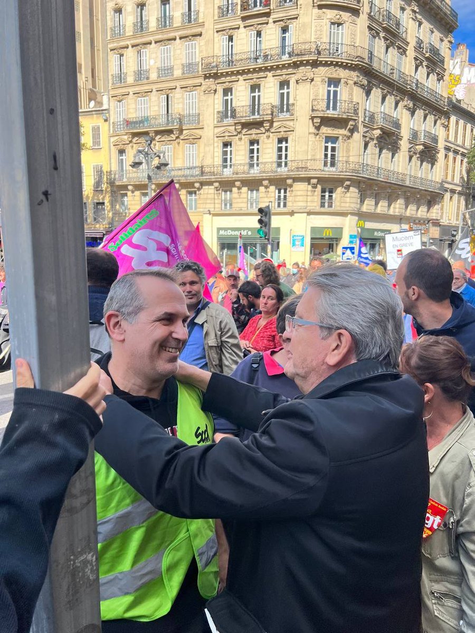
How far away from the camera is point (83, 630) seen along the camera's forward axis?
0.93m

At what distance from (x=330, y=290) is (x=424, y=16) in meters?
44.0

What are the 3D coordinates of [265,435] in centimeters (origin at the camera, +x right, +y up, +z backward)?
(7, -30, -120)

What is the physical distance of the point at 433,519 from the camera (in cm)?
170

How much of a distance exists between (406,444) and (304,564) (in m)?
0.40

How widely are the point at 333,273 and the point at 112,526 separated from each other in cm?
104

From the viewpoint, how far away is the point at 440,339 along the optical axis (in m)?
2.07

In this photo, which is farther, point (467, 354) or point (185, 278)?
point (185, 278)

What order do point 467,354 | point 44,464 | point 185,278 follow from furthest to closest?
1. point 185,278
2. point 467,354
3. point 44,464

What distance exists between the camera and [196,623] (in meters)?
1.60

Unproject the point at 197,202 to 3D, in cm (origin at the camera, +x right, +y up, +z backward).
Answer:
(-278, 794, -3325)

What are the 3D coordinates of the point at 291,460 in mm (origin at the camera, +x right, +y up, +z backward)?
(127, -340, -1121)

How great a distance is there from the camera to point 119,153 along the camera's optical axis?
35688mm

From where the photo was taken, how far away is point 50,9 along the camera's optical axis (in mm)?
755

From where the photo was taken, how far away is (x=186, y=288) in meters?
4.18

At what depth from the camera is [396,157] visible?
1379 inches

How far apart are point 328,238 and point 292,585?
3049cm

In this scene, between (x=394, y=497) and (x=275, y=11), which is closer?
(x=394, y=497)

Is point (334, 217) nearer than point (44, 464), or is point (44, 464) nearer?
point (44, 464)

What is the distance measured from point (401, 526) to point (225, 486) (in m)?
0.49

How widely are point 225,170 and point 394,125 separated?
12673 millimetres

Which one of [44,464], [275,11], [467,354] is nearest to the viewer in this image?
[44,464]

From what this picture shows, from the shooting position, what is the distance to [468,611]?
1.58m
